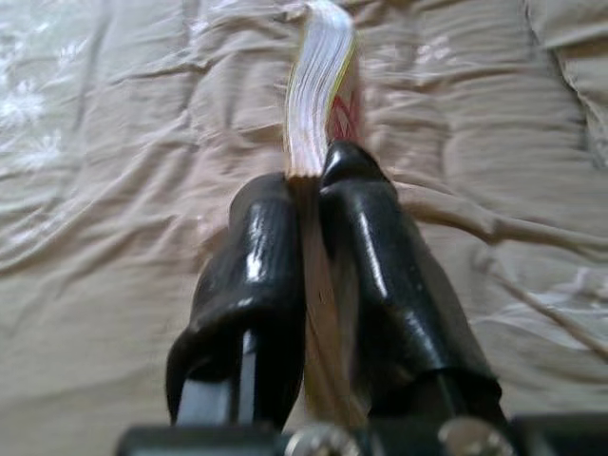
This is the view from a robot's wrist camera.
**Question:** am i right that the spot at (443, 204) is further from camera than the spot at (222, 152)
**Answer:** no

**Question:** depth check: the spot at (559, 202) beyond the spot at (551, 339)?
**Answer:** yes

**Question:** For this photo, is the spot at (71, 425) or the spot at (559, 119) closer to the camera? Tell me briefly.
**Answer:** the spot at (71, 425)

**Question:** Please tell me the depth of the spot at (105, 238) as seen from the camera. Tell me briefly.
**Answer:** Maybe 38.7 cm.

